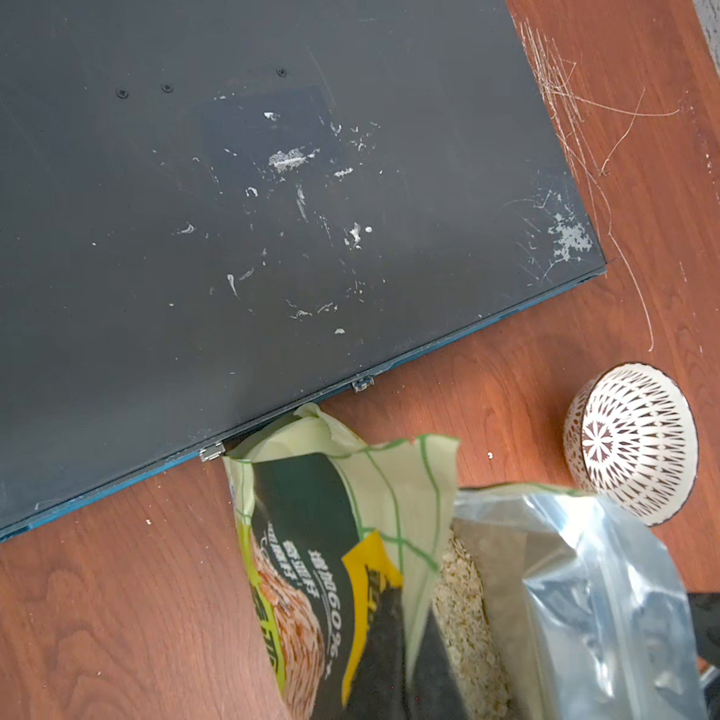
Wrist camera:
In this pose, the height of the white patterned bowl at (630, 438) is 5.0 centimeters.
